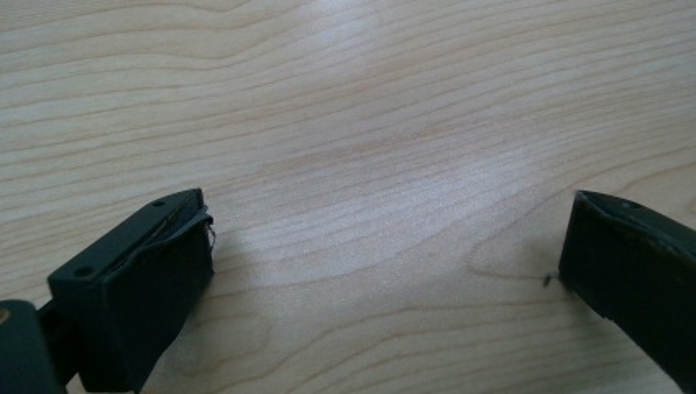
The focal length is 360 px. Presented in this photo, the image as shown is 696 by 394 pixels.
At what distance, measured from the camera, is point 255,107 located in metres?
0.121

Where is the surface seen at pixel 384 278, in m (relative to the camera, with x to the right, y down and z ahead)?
(0.010, 0.022, 0.098)

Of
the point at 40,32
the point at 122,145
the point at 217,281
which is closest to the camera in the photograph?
the point at 217,281

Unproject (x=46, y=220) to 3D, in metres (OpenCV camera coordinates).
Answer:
(-0.091, 0.007, 0.106)

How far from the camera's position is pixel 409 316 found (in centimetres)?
9.4

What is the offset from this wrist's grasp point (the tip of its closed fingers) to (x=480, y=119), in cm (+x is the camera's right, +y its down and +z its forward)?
(3.4, -3.3, 0.5)

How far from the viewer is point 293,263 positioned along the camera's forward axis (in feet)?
0.329

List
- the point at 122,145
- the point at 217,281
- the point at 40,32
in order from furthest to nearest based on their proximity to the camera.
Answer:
the point at 40,32 → the point at 122,145 → the point at 217,281

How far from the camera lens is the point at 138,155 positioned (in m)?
0.115

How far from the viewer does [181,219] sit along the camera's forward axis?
74mm

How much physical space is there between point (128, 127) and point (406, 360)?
0.113 metres

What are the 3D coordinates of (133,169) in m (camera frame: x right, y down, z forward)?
(-0.068, -0.009, 0.112)

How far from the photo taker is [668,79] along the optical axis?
0.406 feet

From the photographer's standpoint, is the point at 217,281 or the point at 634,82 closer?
the point at 217,281

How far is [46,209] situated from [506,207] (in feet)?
0.455

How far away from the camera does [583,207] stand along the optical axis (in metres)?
0.076

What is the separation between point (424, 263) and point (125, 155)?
0.328 feet

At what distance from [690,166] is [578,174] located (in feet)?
0.115

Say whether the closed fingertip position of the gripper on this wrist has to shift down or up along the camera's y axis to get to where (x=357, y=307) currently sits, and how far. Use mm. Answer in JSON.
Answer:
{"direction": "down", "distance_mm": 22}

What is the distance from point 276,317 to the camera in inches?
3.73

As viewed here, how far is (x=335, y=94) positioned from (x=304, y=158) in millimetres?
27

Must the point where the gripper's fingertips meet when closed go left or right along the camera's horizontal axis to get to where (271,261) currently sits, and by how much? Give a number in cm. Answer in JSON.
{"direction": "left", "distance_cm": 3.1}

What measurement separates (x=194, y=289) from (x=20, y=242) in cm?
6.8

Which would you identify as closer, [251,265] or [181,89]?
[251,265]

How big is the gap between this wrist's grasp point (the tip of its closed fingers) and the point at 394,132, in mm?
29

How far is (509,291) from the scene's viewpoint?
0.096m
